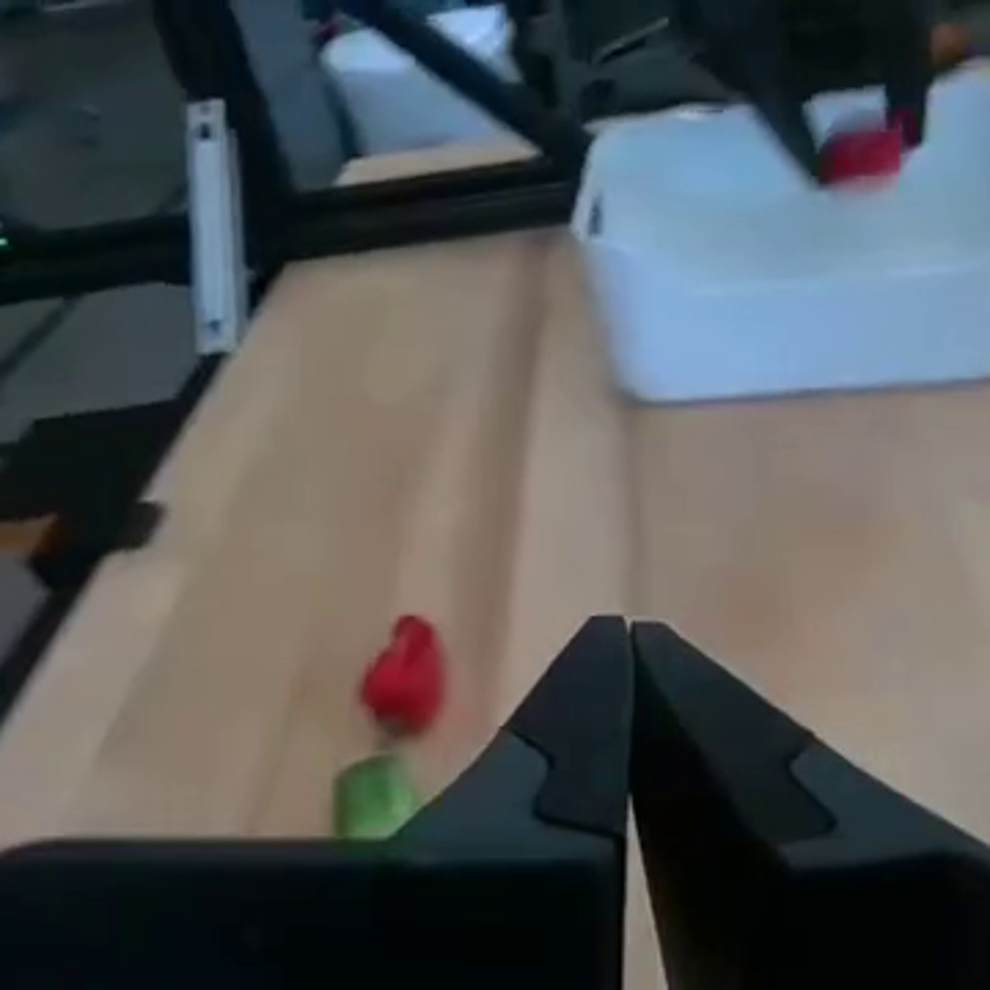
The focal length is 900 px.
The red pepper at (x=402, y=677) is approximately 0.025 m in width.
